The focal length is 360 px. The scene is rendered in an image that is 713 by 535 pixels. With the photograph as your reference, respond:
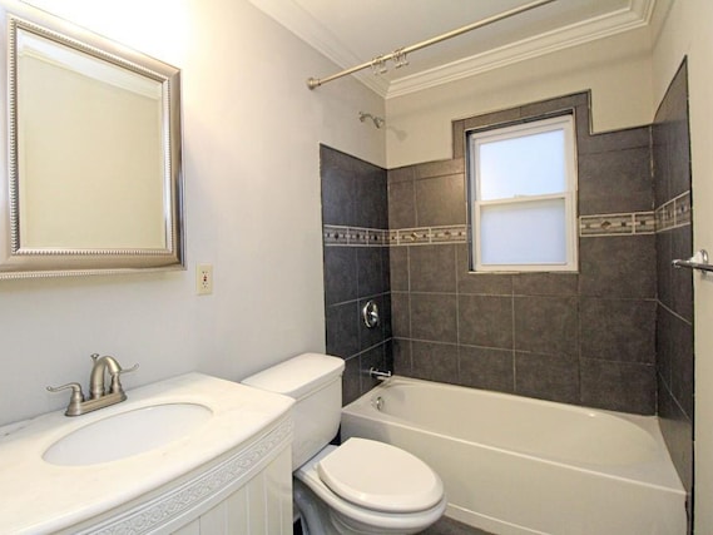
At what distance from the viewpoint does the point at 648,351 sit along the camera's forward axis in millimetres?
1980

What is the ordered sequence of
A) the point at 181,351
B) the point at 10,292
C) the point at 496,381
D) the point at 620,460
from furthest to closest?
the point at 496,381, the point at 620,460, the point at 181,351, the point at 10,292

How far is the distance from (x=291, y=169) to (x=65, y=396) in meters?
1.27

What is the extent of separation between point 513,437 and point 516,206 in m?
1.43

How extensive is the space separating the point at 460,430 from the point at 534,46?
2344 millimetres

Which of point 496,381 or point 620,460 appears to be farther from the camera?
point 496,381

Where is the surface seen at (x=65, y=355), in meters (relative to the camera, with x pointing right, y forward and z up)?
(-0.82, 0.98, -0.25)

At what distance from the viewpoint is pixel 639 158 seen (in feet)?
6.46

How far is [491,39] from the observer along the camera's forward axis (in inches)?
82.3

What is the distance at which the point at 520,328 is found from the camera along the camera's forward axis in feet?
7.45

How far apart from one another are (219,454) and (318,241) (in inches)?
51.7

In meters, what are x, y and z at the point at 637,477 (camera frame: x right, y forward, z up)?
(1.09, 1.47, -0.82)

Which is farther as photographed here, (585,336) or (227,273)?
(585,336)

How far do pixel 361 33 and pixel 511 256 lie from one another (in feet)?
5.24

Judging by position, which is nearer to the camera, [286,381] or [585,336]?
[286,381]

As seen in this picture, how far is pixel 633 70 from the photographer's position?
1.94m

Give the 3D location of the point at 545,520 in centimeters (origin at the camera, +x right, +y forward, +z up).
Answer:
(81, 160, -109)

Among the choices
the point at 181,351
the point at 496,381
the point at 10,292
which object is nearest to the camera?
the point at 10,292

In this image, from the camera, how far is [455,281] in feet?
8.06

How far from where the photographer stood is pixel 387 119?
2.65m

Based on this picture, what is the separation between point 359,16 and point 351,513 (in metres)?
2.18

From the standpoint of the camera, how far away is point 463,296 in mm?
2436

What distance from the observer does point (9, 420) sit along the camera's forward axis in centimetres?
88
